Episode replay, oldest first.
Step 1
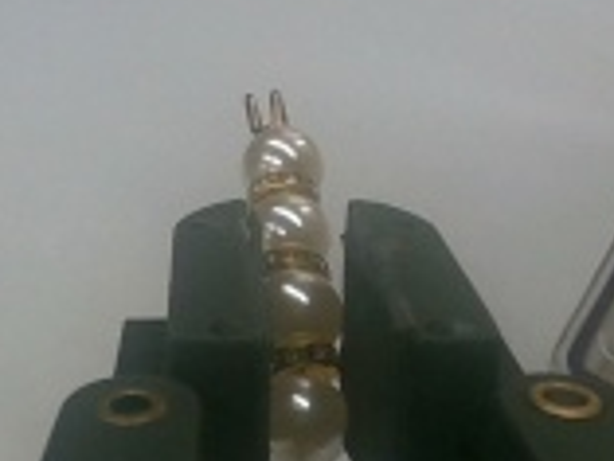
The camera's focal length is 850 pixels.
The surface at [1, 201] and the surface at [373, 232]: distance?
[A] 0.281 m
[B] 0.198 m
[B] 0.198 m
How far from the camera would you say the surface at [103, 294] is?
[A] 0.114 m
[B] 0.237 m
[B] 0.237 m
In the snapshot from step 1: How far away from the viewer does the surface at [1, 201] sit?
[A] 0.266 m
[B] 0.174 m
[A] 0.266 m
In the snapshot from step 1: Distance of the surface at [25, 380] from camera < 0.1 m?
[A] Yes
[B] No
[B] No
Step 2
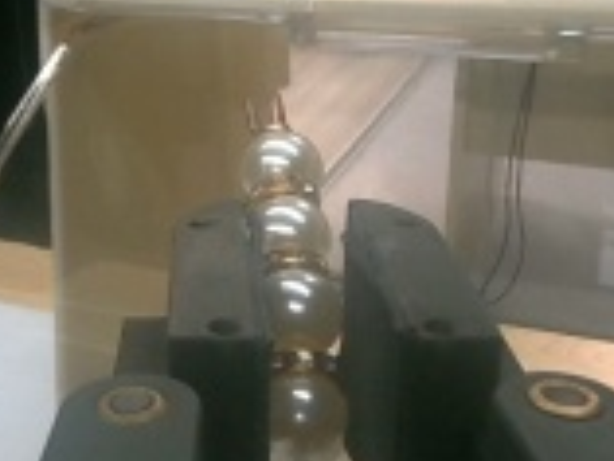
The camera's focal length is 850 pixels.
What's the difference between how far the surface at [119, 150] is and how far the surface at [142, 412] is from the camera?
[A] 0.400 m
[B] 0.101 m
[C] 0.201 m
[B] 0.101 m
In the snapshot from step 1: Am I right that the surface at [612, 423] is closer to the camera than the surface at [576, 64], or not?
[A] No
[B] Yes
[B] Yes
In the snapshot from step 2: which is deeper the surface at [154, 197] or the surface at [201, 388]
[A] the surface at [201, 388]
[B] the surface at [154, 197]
[B] the surface at [154, 197]
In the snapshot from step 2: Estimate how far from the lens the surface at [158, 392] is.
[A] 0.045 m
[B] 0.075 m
[B] 0.075 m
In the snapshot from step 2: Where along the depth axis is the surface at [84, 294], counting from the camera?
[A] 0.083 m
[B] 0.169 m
[B] 0.169 m
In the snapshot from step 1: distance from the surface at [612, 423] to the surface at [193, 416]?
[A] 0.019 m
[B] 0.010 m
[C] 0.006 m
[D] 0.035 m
[D] 0.035 m
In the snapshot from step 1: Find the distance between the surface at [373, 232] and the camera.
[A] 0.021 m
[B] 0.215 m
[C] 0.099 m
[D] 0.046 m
[C] 0.099 m
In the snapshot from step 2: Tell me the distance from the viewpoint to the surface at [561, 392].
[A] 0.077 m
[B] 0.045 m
[A] 0.077 m
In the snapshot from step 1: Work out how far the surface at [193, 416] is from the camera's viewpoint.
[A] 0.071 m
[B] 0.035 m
[A] 0.071 m
